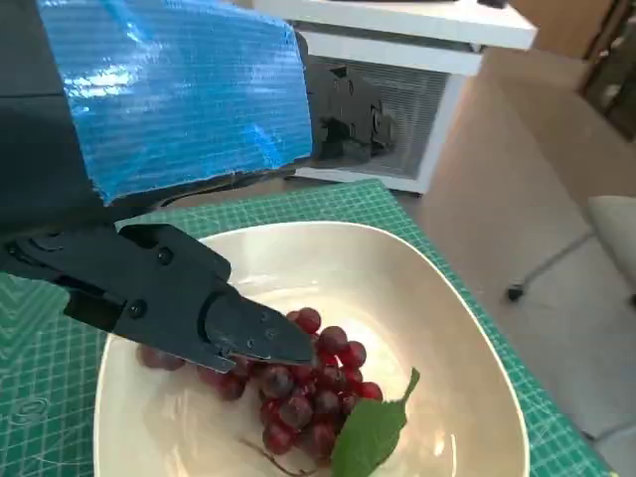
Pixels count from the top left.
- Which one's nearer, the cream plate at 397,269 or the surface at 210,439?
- The surface at 210,439.
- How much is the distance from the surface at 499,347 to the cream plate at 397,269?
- Best guess: 10.4 centimeters.
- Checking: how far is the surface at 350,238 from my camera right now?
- 33.7 centimeters.
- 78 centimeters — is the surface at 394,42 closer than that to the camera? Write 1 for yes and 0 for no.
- 0
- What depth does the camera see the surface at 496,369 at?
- 25.1 centimeters or so.
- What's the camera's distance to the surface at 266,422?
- The camera is 23.9 centimeters from the surface at 266,422.
